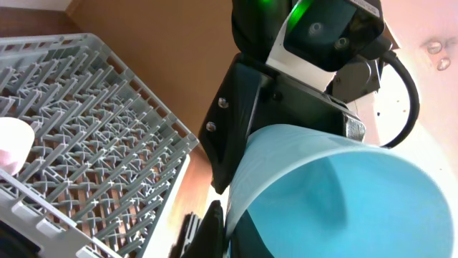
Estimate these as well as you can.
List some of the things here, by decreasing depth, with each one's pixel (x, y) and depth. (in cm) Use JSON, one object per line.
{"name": "gray dish rack", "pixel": [106, 163], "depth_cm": 56.3}
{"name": "pale pink cup", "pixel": [16, 137], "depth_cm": 34.2}

